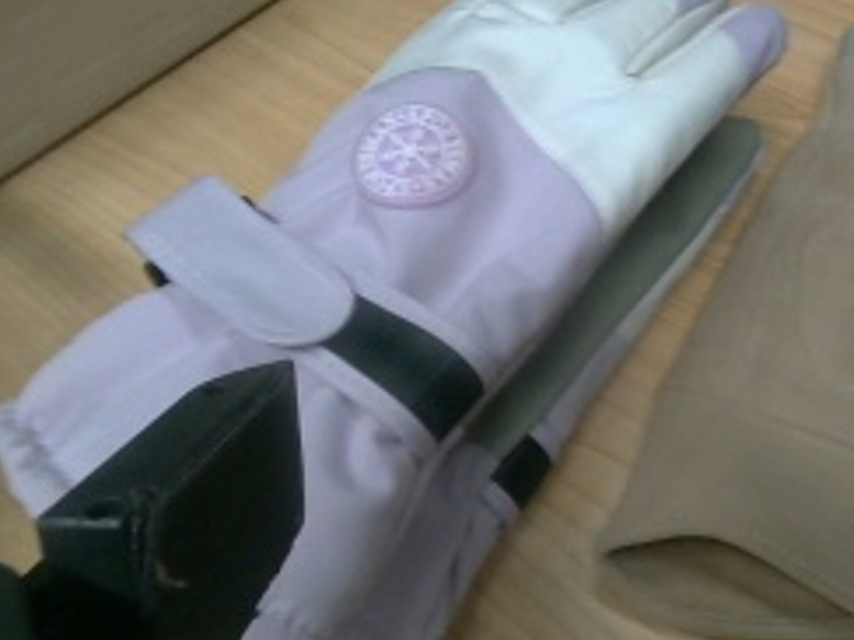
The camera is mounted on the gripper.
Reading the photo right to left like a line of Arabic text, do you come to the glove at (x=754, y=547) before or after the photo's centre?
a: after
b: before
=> b
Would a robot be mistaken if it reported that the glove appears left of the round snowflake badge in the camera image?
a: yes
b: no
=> a
